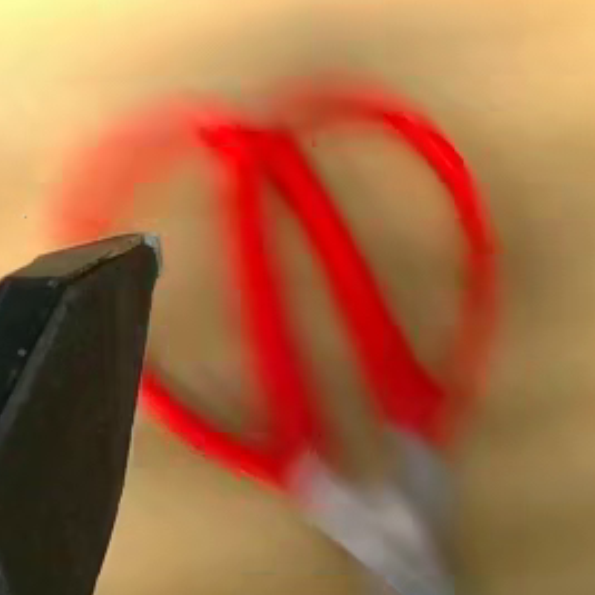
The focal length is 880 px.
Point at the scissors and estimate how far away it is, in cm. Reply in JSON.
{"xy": [391, 522], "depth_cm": 17.1}
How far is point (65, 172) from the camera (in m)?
0.198
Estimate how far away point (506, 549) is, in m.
0.173
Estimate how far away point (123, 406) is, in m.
0.092
